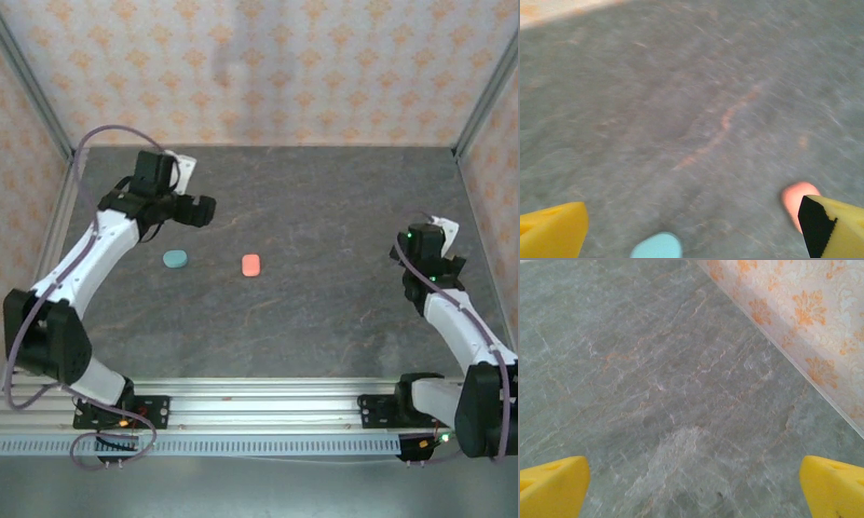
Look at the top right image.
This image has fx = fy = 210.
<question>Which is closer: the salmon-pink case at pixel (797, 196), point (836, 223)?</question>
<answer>point (836, 223)</answer>
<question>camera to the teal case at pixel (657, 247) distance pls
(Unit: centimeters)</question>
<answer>24.2 cm</answer>
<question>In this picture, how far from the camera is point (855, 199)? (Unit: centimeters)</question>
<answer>27.6 cm</answer>
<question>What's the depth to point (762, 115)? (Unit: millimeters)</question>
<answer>311 mm</answer>
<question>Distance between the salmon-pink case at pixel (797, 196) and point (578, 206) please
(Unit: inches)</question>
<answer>10.1 in</answer>
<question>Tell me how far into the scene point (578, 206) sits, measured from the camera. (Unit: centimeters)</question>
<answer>8.9 cm</answer>
